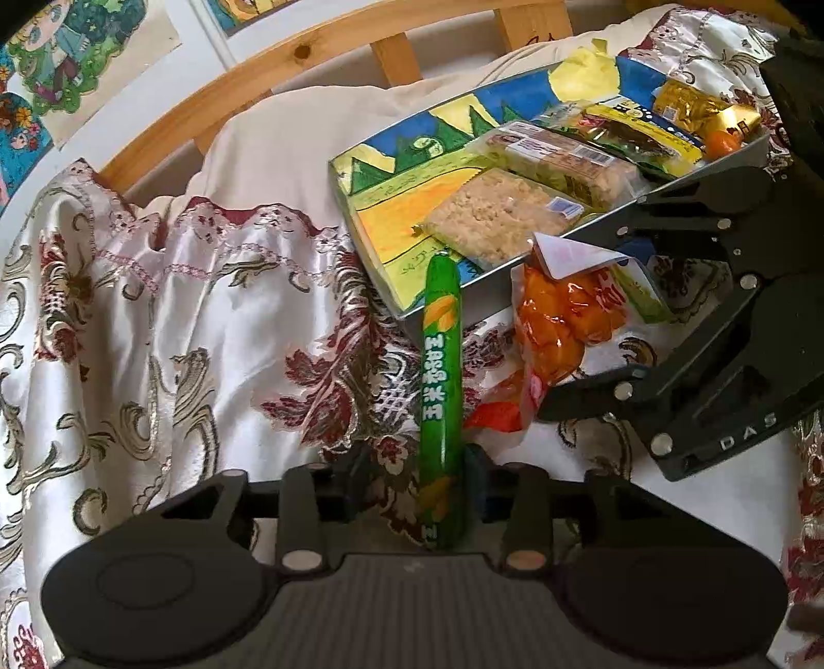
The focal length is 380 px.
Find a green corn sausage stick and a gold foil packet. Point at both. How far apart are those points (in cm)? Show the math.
Green corn sausage stick: at (440, 370), depth ≈ 16.2 cm
Gold foil packet: at (695, 106), depth ≈ 21.6 cm
Offset across the image ≈ 33.6 cm
Depth offset = 21.6 − 16.2 = 5.4 cm
Total distance = √(offset across the image² + depth offset²) = √(33.6² + 5.4²) = 34.0 cm
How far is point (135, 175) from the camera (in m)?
0.372
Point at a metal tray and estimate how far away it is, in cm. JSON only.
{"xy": [495, 286], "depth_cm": 20.1}
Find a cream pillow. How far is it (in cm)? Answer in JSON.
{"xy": [289, 139], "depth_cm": 34.8}
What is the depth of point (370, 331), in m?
0.211
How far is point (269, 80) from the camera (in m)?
0.358
